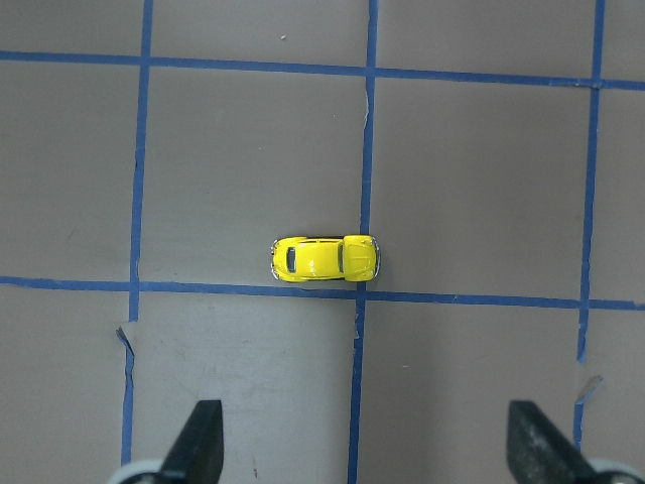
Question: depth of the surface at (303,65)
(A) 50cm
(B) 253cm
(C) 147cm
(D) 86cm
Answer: (A)

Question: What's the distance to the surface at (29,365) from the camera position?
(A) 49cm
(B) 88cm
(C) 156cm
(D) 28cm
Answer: (A)

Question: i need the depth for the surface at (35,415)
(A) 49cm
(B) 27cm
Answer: (A)

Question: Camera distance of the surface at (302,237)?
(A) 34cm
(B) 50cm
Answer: (B)

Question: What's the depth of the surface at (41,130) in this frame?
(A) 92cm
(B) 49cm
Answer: (B)

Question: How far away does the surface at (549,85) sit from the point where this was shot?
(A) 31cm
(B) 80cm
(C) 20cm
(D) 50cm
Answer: (D)

